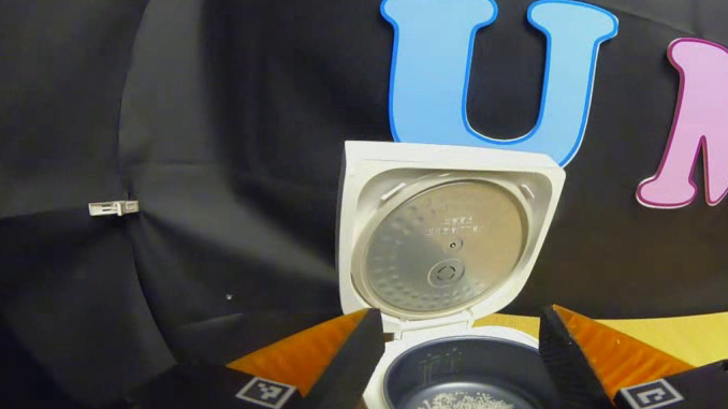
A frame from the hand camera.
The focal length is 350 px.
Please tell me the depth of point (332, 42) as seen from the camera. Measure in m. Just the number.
0.463
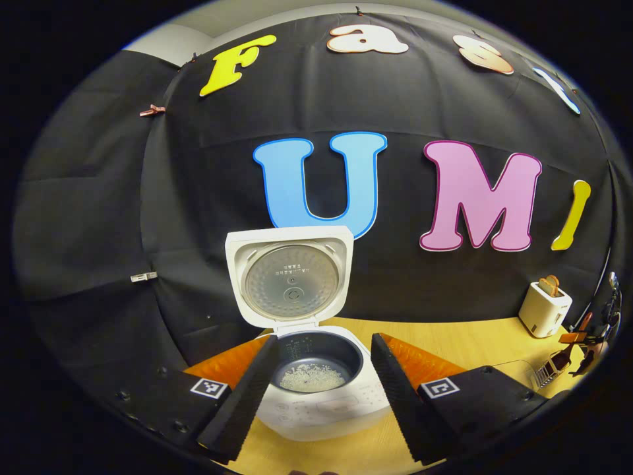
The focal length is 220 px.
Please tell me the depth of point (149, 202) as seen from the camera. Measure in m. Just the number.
0.561
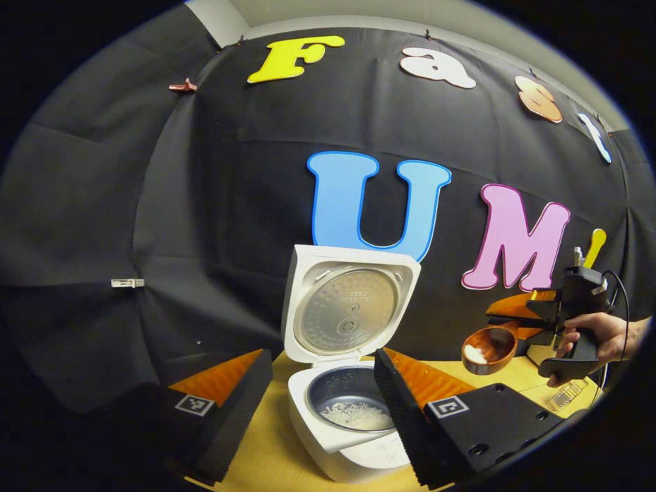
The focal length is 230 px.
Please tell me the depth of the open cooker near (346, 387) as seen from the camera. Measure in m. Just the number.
0.386
